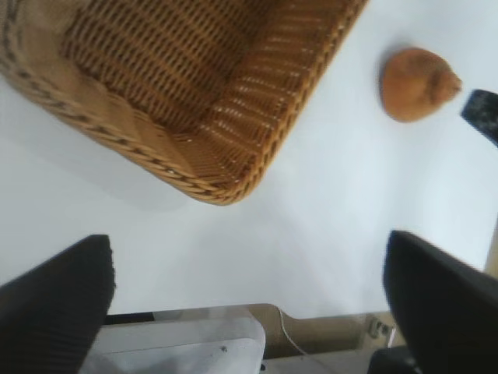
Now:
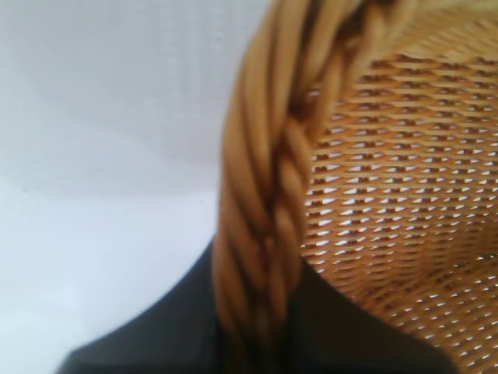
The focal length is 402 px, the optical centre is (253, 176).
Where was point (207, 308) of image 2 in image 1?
on the gripper
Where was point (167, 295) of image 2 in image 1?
on the gripper
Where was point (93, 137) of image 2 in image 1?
out of view
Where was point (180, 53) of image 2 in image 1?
out of view
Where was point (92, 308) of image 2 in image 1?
out of view
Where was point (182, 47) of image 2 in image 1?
out of view
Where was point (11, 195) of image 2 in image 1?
out of view
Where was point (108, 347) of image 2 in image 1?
on the gripper
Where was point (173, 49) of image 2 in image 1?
out of view
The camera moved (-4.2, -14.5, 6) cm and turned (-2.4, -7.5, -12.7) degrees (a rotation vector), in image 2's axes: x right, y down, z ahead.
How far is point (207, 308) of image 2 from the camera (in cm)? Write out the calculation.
Same point in image 1: it moves with the camera, so can't triangulate
Depth by eye ≈ 7.6 cm
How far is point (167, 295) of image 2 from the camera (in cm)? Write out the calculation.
Same point in image 1: it moves with the camera, so can't triangulate
Depth by eye ≈ 8.2 cm
